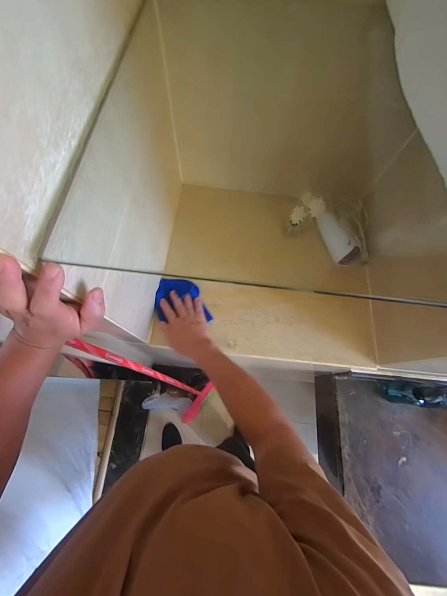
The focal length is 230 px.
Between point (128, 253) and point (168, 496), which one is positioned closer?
point (168, 496)

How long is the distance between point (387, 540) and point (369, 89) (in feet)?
3.81

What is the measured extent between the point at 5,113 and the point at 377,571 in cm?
45.9

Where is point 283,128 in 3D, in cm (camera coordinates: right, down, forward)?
(17.7, -49.5, 68.7)

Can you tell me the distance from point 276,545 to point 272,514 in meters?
0.04

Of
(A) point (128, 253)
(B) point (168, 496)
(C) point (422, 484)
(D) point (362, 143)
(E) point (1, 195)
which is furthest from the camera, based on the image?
(C) point (422, 484)

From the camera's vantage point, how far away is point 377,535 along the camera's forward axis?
64.2cm

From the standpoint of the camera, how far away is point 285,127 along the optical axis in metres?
0.69

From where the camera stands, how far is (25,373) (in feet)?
0.97

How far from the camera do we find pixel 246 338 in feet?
2.00

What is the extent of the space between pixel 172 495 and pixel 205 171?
80.2 cm

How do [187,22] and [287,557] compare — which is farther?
[187,22]

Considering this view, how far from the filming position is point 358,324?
630mm

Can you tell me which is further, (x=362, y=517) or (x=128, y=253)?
(x=362, y=517)

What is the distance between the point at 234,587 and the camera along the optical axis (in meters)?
0.17

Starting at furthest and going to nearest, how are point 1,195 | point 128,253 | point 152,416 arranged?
point 152,416
point 128,253
point 1,195

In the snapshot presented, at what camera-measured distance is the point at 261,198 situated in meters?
0.76

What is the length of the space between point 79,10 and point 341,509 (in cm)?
59.4

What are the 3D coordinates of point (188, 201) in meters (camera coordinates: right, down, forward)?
(-0.111, -0.307, 0.749)

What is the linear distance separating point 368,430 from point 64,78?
1023mm

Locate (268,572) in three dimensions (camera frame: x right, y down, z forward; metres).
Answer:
(0.035, 0.209, 0.179)

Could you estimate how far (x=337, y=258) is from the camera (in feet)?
2.16

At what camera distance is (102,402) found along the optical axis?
1329mm
